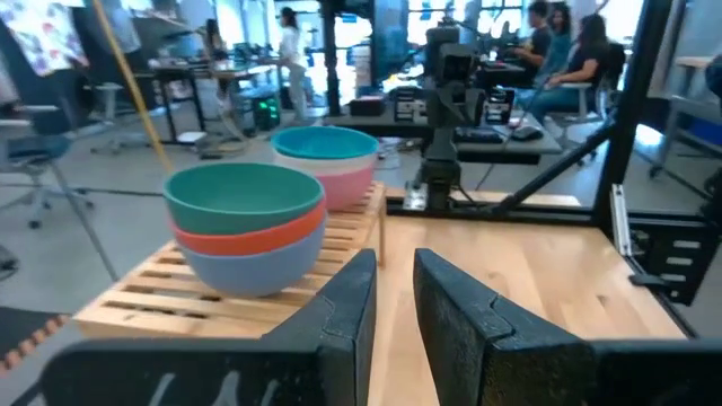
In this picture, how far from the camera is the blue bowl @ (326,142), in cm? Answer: 57.3 cm
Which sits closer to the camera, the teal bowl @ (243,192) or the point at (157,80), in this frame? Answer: the teal bowl @ (243,192)
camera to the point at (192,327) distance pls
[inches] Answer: 13.1 in
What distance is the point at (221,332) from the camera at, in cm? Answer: 32.5 cm
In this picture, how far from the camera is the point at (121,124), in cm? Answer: 490.8 cm
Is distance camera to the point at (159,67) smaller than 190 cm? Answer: no
